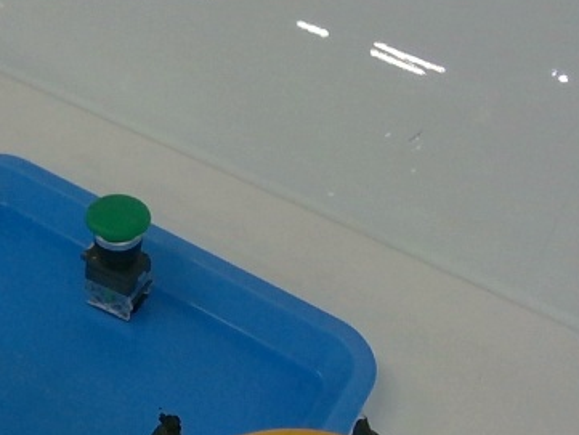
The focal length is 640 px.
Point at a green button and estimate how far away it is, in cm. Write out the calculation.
Location: (119, 219)
Opposite edges: (85, 219), (149, 219)
Span in the image = 149 - 85 = 64 px
Physical span ~ 3.7 cm
Depth = focal length * physical span / span in the image = 640 * 3.7 / 64 = 37.0 cm
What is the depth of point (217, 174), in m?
0.546
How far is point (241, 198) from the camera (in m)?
0.526
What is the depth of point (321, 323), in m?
0.397
